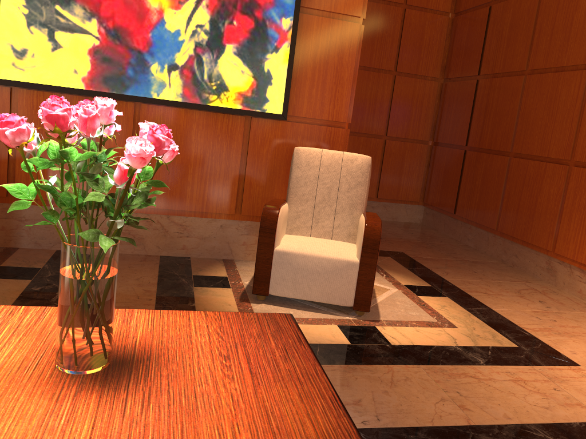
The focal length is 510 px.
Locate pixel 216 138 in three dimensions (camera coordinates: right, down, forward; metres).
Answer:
(-0.57, -0.45, 3.77)

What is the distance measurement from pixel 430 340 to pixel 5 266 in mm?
2654

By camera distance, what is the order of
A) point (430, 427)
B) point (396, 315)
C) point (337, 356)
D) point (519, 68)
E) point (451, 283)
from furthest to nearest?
point (519, 68), point (451, 283), point (396, 315), point (337, 356), point (430, 427)

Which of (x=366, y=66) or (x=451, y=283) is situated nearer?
(x=451, y=283)

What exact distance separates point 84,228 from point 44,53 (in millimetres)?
1237

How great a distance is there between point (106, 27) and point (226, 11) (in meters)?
0.82

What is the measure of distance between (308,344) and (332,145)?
2737 millimetres

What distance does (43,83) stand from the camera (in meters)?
3.39

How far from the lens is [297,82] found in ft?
12.6

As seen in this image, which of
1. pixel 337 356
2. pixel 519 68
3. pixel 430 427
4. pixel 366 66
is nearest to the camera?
pixel 430 427

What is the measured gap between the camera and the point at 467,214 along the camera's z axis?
18.6 ft

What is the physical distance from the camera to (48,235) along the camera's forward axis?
3.66m

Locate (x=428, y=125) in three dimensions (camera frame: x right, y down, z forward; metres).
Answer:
(1.74, -0.95, 6.50)

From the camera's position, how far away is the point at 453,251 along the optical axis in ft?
17.4

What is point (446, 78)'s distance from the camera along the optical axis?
6392 mm

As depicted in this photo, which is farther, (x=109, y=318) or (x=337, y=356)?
(x=337, y=356)

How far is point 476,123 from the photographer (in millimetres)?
5656

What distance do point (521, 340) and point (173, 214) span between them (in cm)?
251

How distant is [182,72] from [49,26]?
0.89 meters

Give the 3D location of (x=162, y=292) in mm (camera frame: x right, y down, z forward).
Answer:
(-800, 574, 3103)

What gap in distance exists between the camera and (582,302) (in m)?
4.01

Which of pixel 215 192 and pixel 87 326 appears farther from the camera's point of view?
pixel 215 192

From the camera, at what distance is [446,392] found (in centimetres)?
231
